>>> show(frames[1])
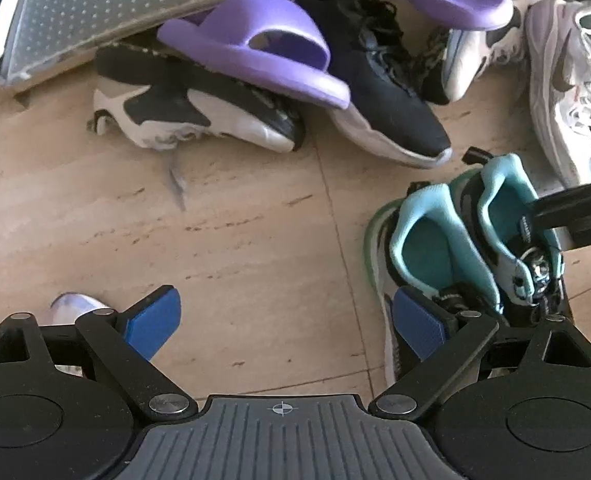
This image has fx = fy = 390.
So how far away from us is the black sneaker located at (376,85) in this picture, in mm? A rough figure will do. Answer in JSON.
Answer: {"answer_mm": 304}
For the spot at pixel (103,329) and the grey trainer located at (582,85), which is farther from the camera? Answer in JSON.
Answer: {"answer": "grey trainer located at (582,85)"}
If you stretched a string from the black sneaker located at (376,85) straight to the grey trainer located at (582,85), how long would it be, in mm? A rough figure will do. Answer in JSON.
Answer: {"answer_mm": 231}
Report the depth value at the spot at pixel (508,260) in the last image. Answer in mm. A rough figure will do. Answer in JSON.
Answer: {"answer_mm": 258}
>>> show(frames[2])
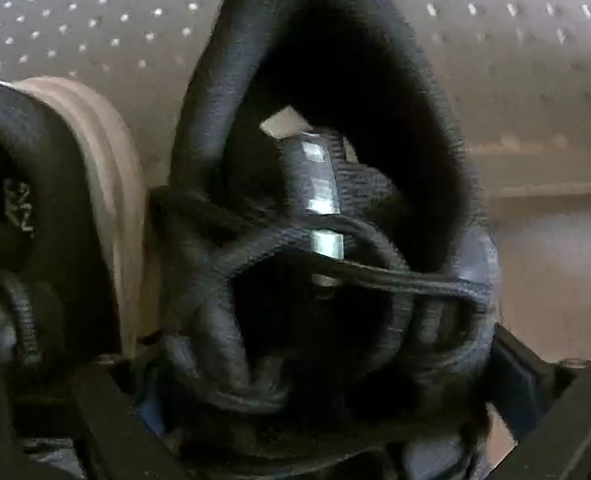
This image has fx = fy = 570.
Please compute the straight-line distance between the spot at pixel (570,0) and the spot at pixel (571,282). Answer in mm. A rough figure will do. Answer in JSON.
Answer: {"answer_mm": 144}
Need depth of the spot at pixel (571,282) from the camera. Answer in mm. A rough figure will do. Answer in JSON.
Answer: {"answer_mm": 213}
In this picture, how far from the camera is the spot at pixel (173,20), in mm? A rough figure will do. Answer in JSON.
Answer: {"answer_mm": 270}
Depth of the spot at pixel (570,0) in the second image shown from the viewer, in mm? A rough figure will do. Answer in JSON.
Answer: {"answer_mm": 242}
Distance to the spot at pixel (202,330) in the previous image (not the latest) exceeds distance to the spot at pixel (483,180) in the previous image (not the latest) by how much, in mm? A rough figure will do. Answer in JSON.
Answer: {"answer_mm": 93}
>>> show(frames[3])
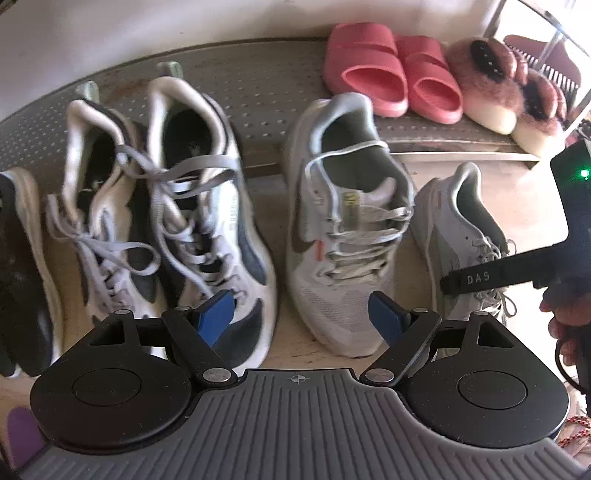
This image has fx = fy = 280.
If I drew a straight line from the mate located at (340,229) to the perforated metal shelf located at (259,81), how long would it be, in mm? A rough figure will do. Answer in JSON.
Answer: {"answer_mm": 256}
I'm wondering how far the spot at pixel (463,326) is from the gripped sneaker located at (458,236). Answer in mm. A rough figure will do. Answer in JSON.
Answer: {"answer_mm": 175}
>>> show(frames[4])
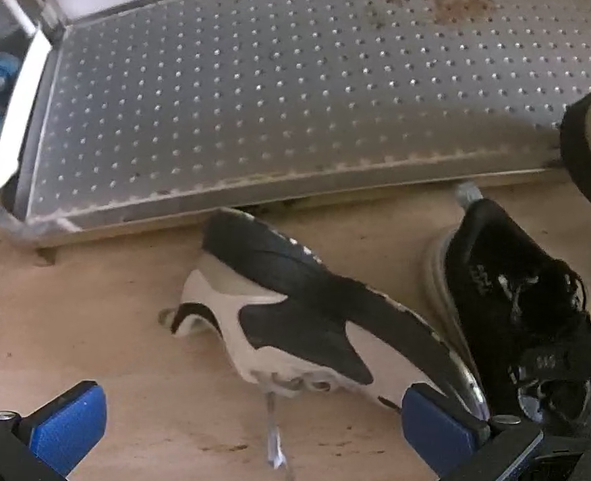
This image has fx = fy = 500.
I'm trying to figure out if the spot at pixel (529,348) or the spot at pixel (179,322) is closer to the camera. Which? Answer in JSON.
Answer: {"answer": "spot at pixel (529,348)"}
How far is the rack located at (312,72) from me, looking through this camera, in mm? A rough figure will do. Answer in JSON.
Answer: {"answer_mm": 456}
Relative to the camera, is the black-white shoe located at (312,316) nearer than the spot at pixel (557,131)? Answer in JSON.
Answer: {"answer": true}
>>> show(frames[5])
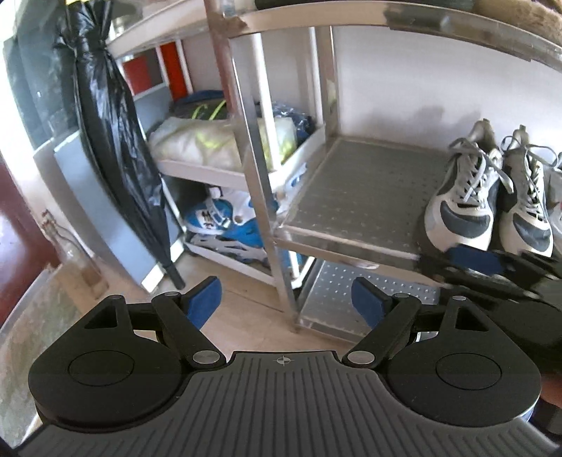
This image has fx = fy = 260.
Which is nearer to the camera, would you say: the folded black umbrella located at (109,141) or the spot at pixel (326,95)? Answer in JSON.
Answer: {"answer": "folded black umbrella located at (109,141)"}
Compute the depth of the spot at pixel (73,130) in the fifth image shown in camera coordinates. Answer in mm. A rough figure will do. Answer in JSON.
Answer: {"answer_mm": 363}
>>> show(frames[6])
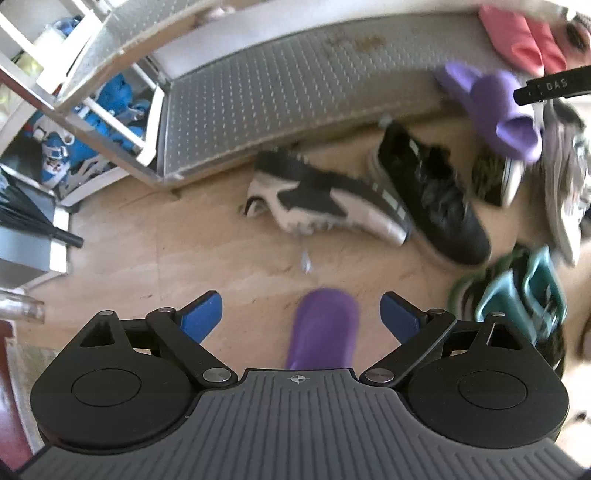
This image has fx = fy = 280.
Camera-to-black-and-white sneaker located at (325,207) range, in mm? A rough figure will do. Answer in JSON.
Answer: {"answer_mm": 349}
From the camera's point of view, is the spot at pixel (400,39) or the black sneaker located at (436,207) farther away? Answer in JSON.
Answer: {"answer": "spot at pixel (400,39)"}
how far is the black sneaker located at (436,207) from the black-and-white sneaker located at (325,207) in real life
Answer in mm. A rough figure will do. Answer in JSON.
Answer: {"answer_mm": 143}
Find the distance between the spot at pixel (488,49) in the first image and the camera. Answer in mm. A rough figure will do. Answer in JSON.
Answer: {"answer_mm": 320}
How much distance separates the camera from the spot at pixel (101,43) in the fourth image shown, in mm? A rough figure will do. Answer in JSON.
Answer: {"answer_mm": 522}
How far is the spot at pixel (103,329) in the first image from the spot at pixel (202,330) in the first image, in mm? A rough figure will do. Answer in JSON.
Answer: {"answer_mm": 294}
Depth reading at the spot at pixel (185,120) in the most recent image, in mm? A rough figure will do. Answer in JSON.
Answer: {"answer_mm": 485}
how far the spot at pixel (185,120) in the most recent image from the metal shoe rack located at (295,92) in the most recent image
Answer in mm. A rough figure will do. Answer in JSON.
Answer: {"answer_mm": 228}
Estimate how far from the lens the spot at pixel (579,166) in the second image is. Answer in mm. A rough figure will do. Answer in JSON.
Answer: {"answer_mm": 200}
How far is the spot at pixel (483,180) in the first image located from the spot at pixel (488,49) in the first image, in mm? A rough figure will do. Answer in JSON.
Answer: {"answer_mm": 160}
